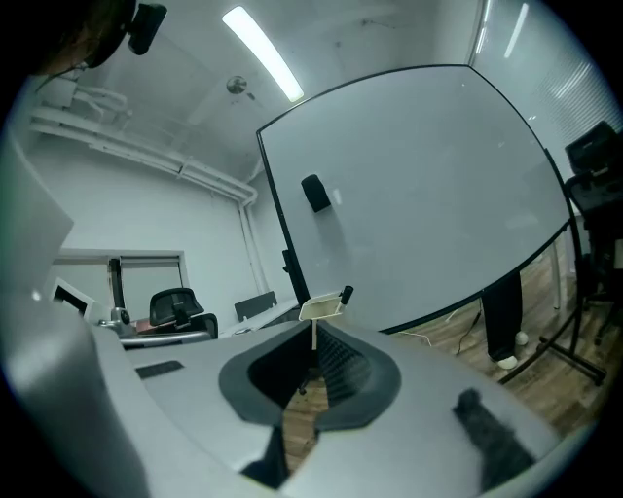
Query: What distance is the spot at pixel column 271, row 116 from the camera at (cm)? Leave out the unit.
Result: 182.0
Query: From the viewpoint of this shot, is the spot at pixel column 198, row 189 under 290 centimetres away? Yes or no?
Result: yes
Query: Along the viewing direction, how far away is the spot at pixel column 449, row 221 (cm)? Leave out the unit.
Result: 30.3
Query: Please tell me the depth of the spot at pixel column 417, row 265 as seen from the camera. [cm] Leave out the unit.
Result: 33.0
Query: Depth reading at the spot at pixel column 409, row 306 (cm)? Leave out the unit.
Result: 32.9
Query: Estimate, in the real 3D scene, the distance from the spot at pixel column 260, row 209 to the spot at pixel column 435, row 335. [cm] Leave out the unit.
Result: 325.1
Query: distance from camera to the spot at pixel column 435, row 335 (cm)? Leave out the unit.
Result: 110.2
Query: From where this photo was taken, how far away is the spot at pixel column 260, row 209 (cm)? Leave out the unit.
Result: 274.7
